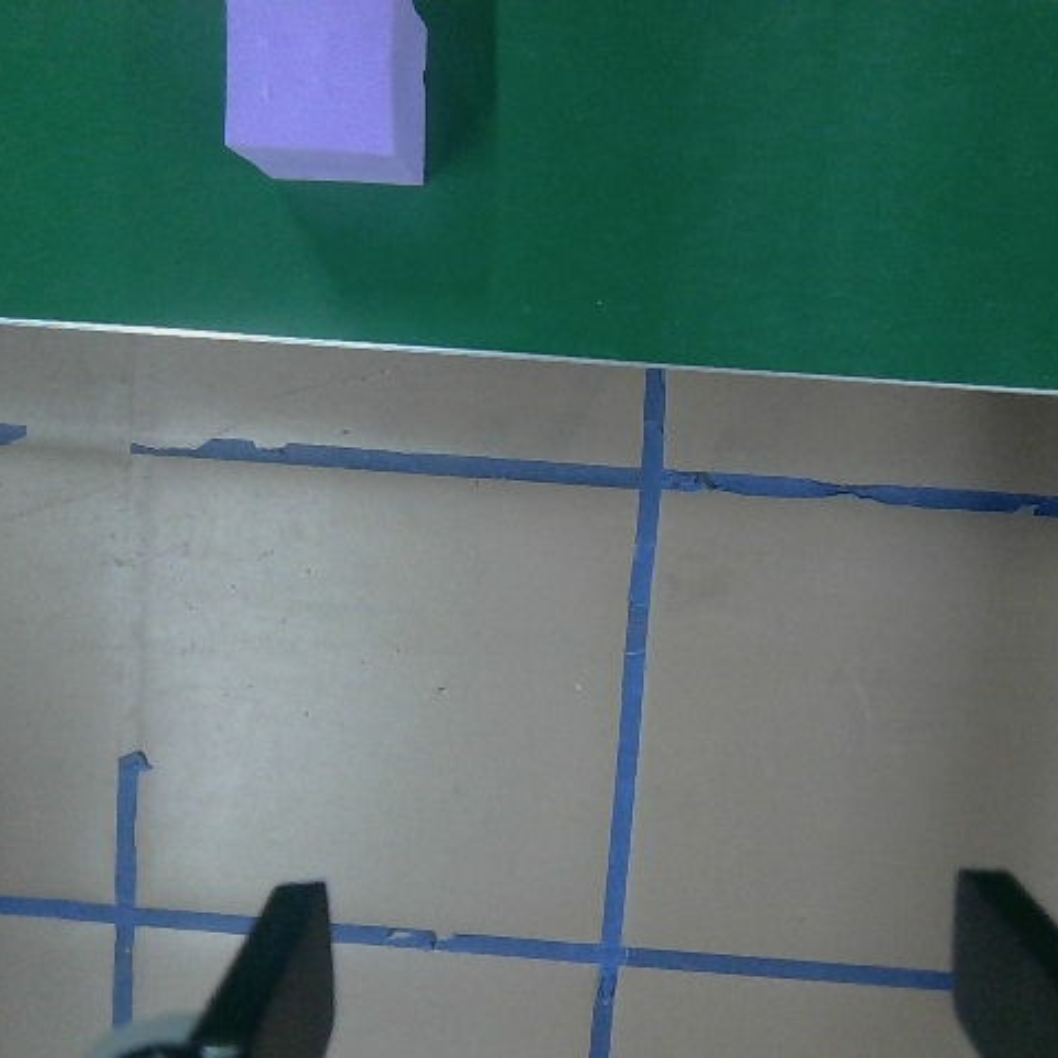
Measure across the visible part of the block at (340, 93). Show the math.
True size ≈ 7.3 cm
Edge pixels: (225, 93), (424, 93)
Size in pixels = 424 - 225 = 199 px
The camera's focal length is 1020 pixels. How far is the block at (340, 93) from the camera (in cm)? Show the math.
Depth = focal length · true size / size in pixels = 1020 · 7.3 / 199 = 37.4 cm
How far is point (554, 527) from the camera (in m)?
0.50
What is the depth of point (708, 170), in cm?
40.3
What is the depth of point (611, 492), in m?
0.49
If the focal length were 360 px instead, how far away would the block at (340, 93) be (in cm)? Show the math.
Depth = focal length · true size / size in pixels = 360 · 7.3 / 199 = 13.2 cm
